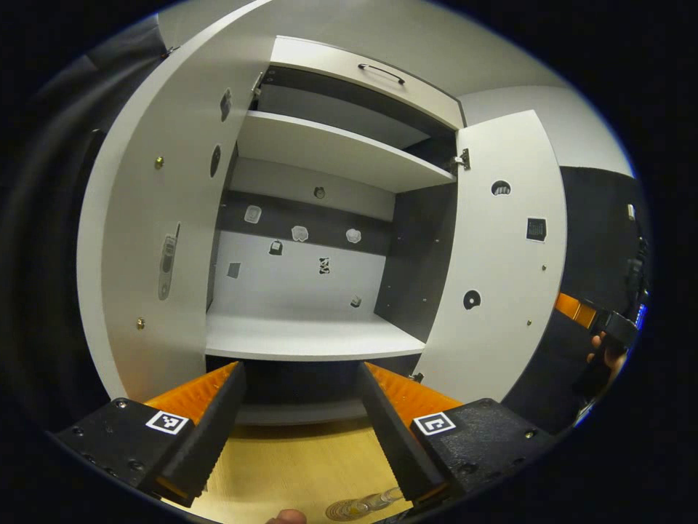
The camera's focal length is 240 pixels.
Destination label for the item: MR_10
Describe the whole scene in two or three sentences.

A wide-angle view looks into a white and dark grey cabinet with its doors open and stickers on the doors and back panel. Two black and orange gripper jaws reach in from the bottom of the view, above a light wooden surface. The cabinet's shelves hold no loose objects that can be clearly seen.

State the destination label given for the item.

MR_10

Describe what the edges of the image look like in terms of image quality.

Dark, with curved fisheye vignetting

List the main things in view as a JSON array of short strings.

["white cabinet", "open doors", "drawer", "shelf", "stickers", "gripper jaws", "square black-and-white markers", "wooden surface"]

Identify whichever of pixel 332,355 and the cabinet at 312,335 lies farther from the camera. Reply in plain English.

That would be the cabinet at 312,335.

